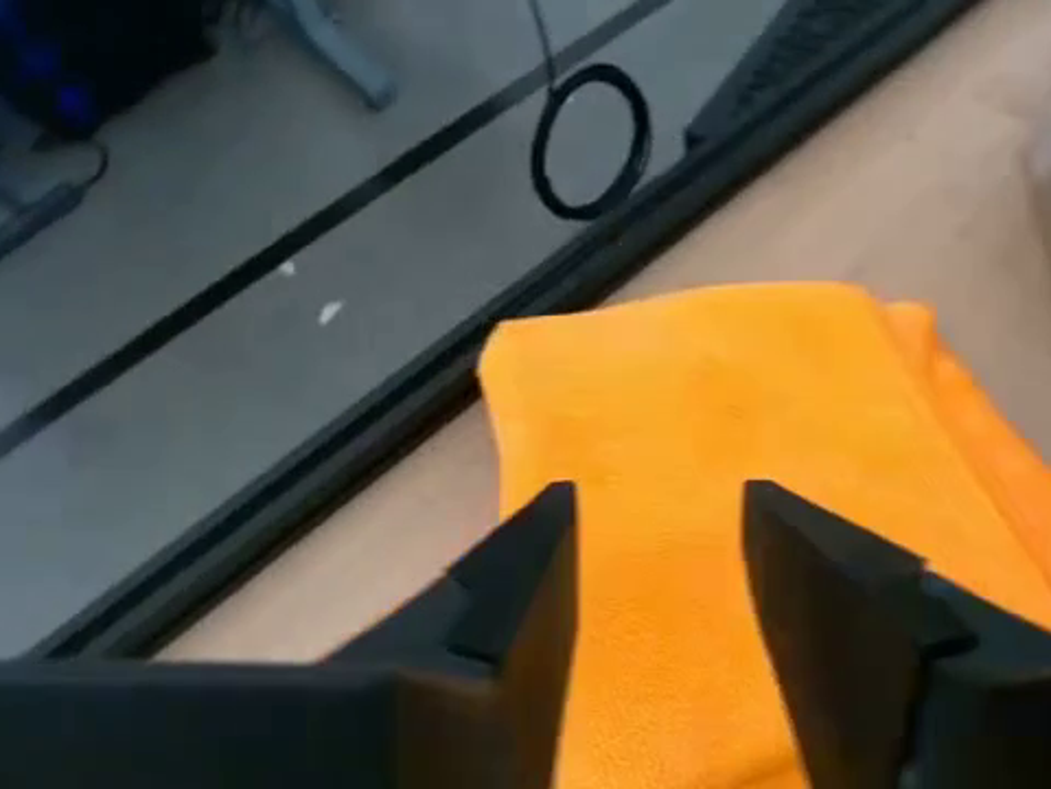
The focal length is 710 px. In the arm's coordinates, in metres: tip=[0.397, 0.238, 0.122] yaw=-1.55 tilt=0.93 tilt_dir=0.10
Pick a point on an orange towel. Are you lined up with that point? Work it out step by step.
Orange towel: pixel (677, 395)
Spot straight below the gripper: (667, 650)
Offset right in the picture ≈ 0.008 m
Offset up in the picture ≈ 0.082 m
Picture right, in the arm's axes = (cos(yaw), sin(yaw)) = (cos(-1.55), sin(-1.55)) = (0.021, -1.000)
Picture up, in the arm's axes = (-sin(yaw), cos(yaw)) = (1.000, 0.021)
Move = offset right × picture right + offset up × picture up = 0.008 × (0.021, -1.000) + 0.082 × (1.000, 0.021) = (0.082, -0.006) m
Target = tip + move = (0.397, 0.238) + (0.082, -0.006) = (0.479, 0.232) m
Distance to move = √(0.082² + (-0.006)²) = 0.082 m
Lined up (within 0.02 m)? 0.082 ≥ 0.02, so no
